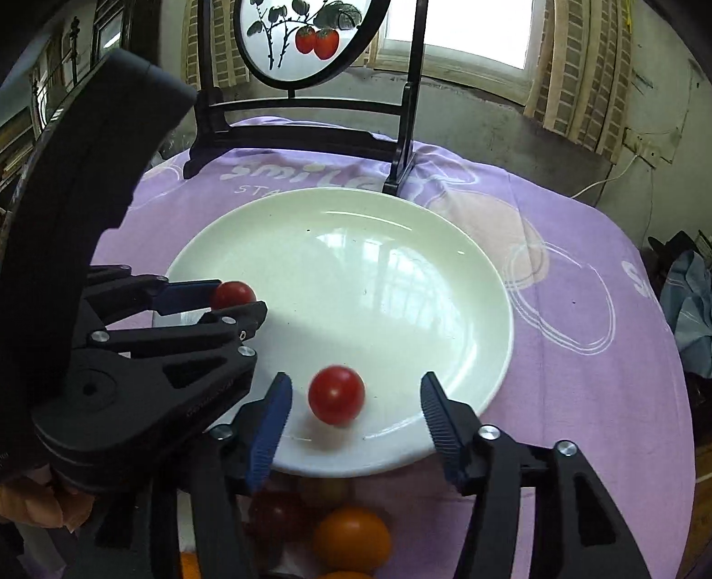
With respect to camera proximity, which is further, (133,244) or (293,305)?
(133,244)

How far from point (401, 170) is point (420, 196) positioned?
4.1cm

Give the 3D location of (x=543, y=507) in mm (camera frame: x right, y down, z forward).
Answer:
(55, 62, 48)

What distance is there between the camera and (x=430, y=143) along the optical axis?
875mm

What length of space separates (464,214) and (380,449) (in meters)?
0.273

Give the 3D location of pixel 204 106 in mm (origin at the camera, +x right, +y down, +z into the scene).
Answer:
(-255, -317, 352)

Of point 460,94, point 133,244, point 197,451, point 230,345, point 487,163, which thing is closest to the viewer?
point 197,451

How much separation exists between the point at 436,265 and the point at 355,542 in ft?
0.696

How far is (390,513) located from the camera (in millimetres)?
116

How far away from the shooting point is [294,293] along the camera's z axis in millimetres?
214

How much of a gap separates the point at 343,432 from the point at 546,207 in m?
0.408

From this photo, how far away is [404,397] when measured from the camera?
0.516 ft

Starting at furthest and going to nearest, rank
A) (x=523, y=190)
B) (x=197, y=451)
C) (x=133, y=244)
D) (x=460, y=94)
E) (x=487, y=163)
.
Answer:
1. (x=487, y=163)
2. (x=460, y=94)
3. (x=523, y=190)
4. (x=133, y=244)
5. (x=197, y=451)

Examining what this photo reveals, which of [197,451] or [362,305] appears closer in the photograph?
[197,451]

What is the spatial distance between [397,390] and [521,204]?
1.053 ft

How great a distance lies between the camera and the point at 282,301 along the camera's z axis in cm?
20.8

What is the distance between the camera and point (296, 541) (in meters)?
0.095

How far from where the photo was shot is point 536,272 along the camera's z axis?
24.5 cm

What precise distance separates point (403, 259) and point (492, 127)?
83.5cm

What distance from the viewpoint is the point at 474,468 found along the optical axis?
63 mm

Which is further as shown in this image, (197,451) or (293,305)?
(293,305)

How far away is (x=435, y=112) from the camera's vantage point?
0.787m

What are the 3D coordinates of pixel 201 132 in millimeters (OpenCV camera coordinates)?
(-265, -277, 377)
